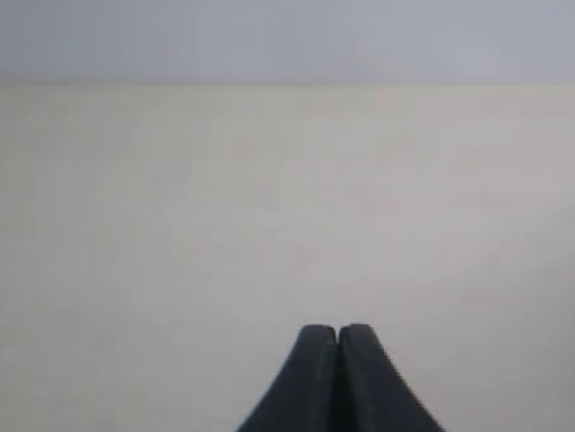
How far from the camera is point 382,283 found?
19.51 inches

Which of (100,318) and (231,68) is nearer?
(100,318)

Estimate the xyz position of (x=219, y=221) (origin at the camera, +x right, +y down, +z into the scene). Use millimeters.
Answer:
(-60, 4, 566)

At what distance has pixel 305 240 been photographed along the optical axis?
1.755 feet

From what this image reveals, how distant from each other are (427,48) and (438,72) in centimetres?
3.4

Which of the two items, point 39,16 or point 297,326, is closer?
point 297,326

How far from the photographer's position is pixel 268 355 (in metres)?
0.484

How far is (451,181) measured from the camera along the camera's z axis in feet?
1.755

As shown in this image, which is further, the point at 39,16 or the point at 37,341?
the point at 39,16

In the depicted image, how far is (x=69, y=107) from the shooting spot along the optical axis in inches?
27.33

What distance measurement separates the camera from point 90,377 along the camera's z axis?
0.509 m

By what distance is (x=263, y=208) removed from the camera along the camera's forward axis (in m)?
0.564

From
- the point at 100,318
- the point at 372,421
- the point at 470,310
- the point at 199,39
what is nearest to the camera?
the point at 372,421

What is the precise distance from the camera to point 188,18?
59.3cm

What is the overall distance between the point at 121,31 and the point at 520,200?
15.99 inches

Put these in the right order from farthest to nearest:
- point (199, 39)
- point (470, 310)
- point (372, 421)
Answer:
point (199, 39) → point (470, 310) → point (372, 421)

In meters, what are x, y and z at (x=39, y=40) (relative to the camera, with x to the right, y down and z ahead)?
(-0.248, -0.177, 0.655)

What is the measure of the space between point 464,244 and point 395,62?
200 mm

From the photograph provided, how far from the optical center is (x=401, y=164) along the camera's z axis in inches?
21.91

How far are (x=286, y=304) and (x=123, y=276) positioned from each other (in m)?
0.149

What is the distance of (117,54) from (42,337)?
0.942ft

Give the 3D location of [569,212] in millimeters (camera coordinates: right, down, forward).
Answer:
(226, -3, 493)

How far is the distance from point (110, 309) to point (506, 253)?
0.325 metres
